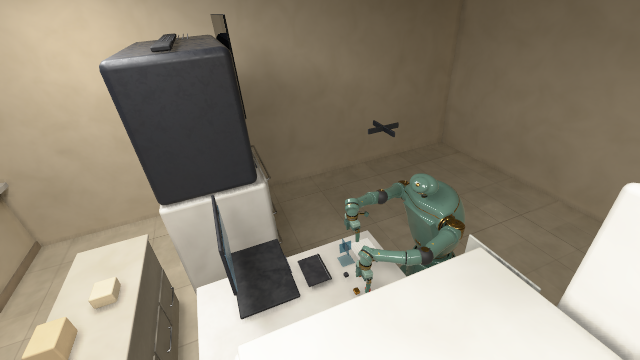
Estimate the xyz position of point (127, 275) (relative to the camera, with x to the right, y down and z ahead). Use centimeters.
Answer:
(-123.2, 61.1, 187.2)

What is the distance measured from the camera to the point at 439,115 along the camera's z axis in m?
4.726

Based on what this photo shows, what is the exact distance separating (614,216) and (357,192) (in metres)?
3.360

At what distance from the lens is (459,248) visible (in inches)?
114.47

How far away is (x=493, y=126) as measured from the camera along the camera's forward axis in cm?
399.0

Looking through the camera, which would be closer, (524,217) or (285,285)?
(285,285)

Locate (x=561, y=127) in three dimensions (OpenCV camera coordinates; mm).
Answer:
(2649, -576, 3207)

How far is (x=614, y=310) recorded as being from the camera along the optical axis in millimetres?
559

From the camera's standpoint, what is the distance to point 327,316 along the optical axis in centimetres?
66.7

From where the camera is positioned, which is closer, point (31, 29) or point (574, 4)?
point (31, 29)

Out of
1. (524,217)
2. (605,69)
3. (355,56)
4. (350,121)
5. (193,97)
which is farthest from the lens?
(350,121)

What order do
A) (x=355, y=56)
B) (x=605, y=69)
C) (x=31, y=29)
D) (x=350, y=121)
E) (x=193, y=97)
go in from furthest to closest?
(x=350, y=121)
(x=355, y=56)
(x=605, y=69)
(x=31, y=29)
(x=193, y=97)

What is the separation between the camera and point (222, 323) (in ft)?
5.094

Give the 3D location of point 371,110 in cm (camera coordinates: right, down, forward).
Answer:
(74.1, -100.0, 420.5)

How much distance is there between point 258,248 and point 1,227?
9.609 feet

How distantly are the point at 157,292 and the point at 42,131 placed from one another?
2.189m

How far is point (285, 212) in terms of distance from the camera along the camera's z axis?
11.874ft

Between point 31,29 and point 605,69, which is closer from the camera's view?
point 31,29

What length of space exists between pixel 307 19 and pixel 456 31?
2232 millimetres

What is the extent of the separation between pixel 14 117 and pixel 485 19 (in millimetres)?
5284

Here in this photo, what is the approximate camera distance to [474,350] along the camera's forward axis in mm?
581

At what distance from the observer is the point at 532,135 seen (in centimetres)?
352.5

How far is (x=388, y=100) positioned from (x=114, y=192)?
3.724 m
